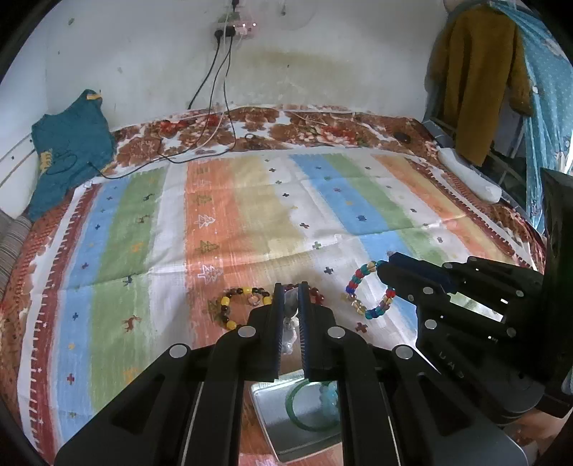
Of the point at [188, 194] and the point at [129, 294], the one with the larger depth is the point at [188, 194].
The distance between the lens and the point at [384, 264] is 6 in.
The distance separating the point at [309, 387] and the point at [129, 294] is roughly 12 in.
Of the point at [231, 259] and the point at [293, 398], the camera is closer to the point at [293, 398].
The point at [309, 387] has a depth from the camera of 9 in.
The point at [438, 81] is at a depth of 32 in.
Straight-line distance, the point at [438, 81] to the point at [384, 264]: 55 in.
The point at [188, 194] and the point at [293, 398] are 18 in apart.
